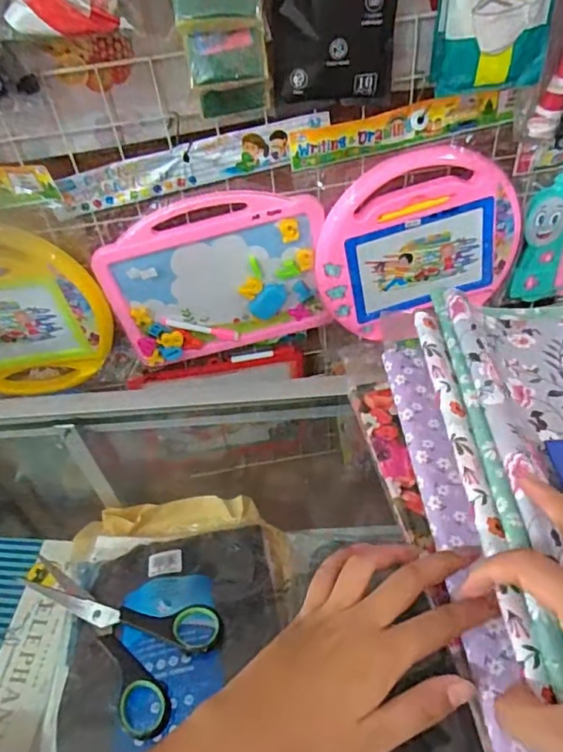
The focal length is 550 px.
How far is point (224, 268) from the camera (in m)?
0.741
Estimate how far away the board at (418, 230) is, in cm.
74.6
